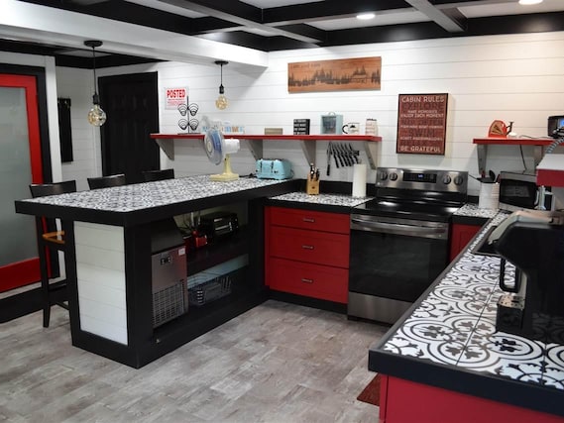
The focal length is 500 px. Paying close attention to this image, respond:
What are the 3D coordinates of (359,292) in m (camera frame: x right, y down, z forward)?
(0.63, 0.66, 4.06)

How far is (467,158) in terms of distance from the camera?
13.5 feet

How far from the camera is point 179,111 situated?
5.48 meters

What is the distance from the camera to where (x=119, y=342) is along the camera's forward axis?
3.25 m

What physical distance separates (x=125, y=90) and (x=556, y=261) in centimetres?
547

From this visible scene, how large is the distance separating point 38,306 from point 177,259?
1.69 metres

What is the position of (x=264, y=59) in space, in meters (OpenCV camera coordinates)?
(-0.18, -1.49, 4.86)

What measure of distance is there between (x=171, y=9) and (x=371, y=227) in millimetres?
2243

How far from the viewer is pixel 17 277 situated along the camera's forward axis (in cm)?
482

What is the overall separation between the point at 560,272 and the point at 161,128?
16.1ft

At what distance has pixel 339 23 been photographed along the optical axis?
4.20m

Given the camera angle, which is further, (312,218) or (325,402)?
(312,218)

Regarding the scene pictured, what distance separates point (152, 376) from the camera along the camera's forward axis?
10.2 feet

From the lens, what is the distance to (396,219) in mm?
3822

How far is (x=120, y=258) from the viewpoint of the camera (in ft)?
10.2

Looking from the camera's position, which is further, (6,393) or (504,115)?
(504,115)

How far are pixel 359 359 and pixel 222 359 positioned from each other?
0.94 meters

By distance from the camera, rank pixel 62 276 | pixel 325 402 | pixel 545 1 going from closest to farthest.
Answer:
pixel 325 402, pixel 545 1, pixel 62 276

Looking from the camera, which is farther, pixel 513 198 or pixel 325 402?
pixel 513 198

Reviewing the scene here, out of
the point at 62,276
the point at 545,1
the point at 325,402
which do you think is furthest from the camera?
the point at 62,276

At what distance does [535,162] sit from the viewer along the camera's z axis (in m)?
3.85

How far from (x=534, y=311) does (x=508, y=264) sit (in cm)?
87

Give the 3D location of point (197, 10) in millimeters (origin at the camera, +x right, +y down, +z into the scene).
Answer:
(-527, -1257, 3079)
